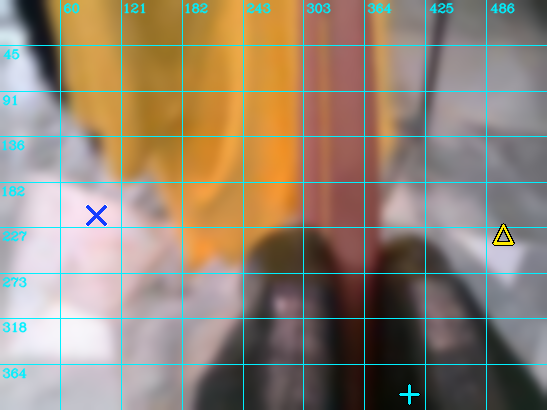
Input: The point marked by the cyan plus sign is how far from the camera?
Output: 0.062 meters.
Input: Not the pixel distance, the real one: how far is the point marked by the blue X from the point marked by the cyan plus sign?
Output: 1.032 meters.
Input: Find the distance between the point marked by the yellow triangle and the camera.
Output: 1.020 meters.
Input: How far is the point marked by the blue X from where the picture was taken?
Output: 1.041 meters.
